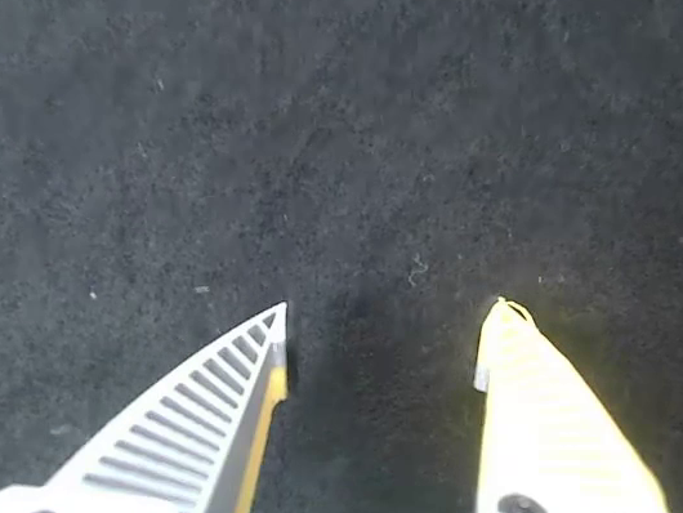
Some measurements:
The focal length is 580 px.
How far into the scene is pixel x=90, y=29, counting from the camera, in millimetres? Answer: In camera coordinates, pixel x=90, y=29 has a depth of 153 millimetres.
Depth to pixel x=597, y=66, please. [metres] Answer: From the lens, pixel x=597, y=66 is about 0.148 metres away.
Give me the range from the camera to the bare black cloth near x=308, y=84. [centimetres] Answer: Relative to the camera, the bare black cloth near x=308, y=84 sits at a depth of 15.1 centimetres.
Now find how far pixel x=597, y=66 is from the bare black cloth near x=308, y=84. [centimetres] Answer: The bare black cloth near x=308, y=84 and pixel x=597, y=66 sit about 7.3 centimetres from each other.
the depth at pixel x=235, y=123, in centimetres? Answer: The camera is separated from pixel x=235, y=123 by 15.1 centimetres.
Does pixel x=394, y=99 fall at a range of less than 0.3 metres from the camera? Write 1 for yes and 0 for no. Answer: 1
